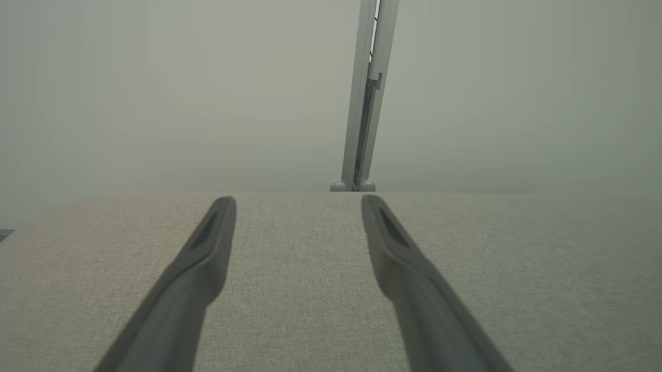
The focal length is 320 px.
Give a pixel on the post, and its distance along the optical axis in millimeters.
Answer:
(372, 66), 662 millimeters

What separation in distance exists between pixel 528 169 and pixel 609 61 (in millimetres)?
285

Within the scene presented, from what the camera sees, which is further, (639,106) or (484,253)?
(639,106)

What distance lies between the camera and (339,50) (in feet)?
2.06

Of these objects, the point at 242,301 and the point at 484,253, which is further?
the point at 484,253

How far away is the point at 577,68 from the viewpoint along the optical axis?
701 mm

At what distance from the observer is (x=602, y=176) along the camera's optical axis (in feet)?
2.80

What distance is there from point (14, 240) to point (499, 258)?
56.6cm

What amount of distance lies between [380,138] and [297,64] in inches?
10.18

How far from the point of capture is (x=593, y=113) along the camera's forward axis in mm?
759

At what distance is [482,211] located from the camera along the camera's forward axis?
0.47 m

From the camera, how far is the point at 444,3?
24.03 inches

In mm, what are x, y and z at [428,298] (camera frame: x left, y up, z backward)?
(-21, -24, -73)

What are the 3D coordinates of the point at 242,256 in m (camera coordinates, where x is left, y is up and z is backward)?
(0.094, -0.074, -0.334)

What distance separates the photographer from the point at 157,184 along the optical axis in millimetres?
730

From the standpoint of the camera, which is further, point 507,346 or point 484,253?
point 484,253

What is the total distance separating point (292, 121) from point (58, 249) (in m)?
0.47

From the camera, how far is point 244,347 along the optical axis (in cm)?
24.7
